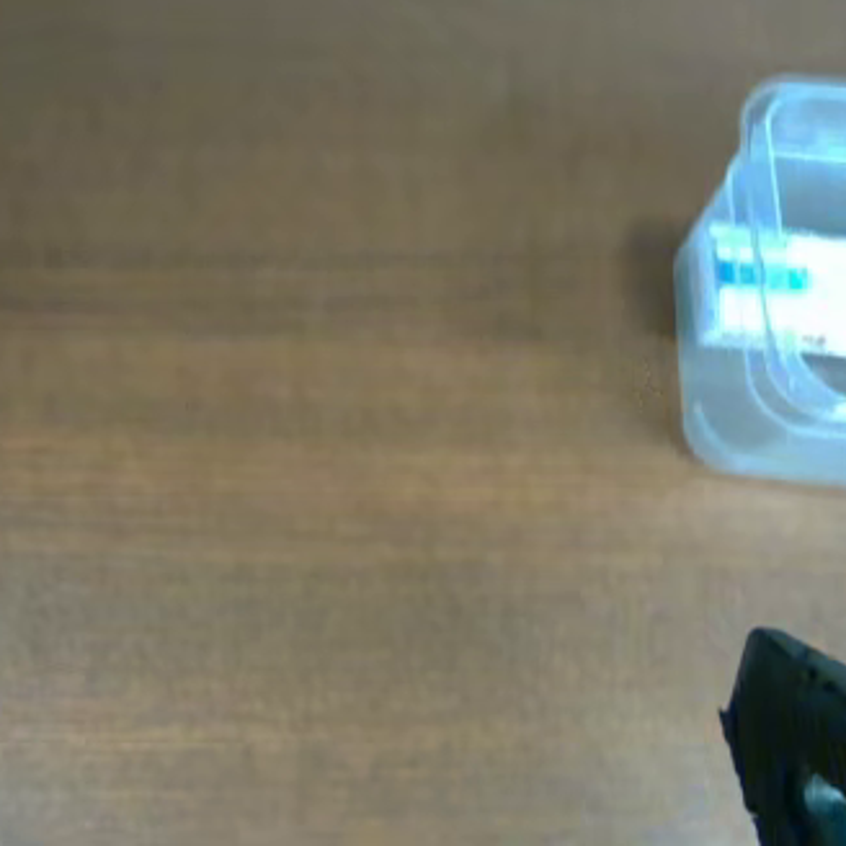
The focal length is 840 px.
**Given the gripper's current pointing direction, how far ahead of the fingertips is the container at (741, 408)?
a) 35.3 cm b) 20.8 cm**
b

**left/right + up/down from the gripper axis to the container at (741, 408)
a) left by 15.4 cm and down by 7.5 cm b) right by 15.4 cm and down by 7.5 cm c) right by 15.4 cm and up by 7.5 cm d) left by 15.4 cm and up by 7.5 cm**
b

